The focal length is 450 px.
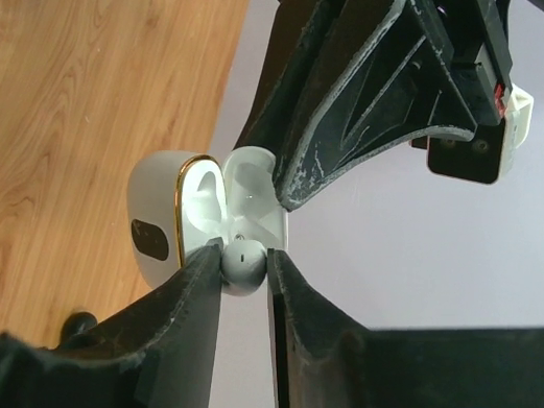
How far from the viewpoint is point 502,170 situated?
0.245 metres

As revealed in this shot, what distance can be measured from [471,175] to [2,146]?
320 millimetres

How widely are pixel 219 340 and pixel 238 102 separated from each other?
0.367 metres

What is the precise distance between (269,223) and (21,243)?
0.963 ft

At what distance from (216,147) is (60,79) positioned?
1.153 ft

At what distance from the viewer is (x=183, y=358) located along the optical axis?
94 mm

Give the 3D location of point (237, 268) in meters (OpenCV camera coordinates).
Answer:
(-0.011, 0.020, 0.139)

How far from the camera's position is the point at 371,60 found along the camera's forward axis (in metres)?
0.161

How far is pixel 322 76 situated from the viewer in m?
0.148

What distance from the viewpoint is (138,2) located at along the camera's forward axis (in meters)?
0.452

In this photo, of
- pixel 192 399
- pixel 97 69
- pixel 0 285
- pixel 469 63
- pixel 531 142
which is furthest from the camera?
pixel 531 142

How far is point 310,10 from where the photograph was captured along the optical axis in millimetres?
164

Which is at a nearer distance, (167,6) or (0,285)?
(0,285)

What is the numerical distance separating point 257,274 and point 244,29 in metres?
0.679

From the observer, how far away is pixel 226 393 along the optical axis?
62.7 cm

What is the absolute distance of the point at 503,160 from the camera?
24.0 centimetres

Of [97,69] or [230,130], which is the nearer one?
[97,69]

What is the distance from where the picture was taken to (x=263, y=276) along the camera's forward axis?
5.61 inches

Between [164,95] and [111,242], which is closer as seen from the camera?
[111,242]

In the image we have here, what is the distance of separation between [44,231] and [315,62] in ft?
1.066

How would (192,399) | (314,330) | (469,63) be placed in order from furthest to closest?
1. (469,63)
2. (192,399)
3. (314,330)

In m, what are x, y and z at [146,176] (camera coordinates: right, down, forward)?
(-0.039, -0.008, 0.139)

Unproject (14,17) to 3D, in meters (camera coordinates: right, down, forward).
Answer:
(-0.185, -0.134, 0.314)
